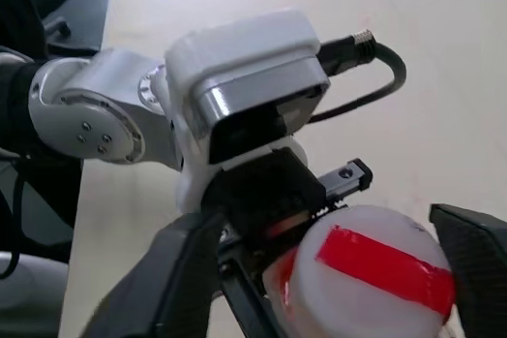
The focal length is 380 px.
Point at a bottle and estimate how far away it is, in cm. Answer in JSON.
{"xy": [360, 297], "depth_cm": 8.7}
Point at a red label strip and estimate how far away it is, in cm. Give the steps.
Location: (390, 269)
Opposite edges: (325, 242), (454, 297)
Span in pixels = sqrt((454 - 325)^2 + (297 - 242)^2) = 140 px
Physical span ≈ 3.3 cm
Depth = focal length * physical span / span in pixels = 380 * 3.3 / 140 = 9.0 cm
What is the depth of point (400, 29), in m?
0.493
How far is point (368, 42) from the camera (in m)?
0.148
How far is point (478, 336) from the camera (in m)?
0.076
